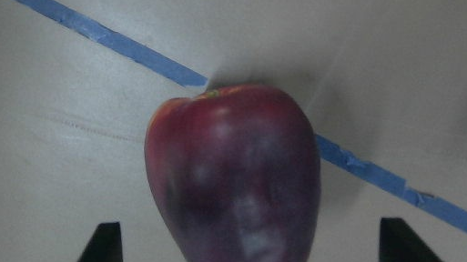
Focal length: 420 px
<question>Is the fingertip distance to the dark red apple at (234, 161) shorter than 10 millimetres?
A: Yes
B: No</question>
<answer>B: No</answer>
